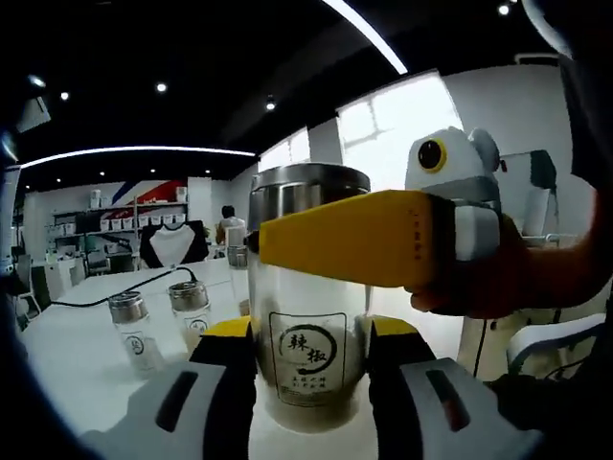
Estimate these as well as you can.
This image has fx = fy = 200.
### which one is more distant the spot at pixel (312, 365) or the spot at pixel (244, 214)
the spot at pixel (244, 214)

### which one is more distant the spot at pixel (396, 98) or the seasoning bottle at (308, 287)
the spot at pixel (396, 98)

### which one is more distant the spot at pixel (149, 207) or the spot at pixel (323, 124)
the spot at pixel (149, 207)

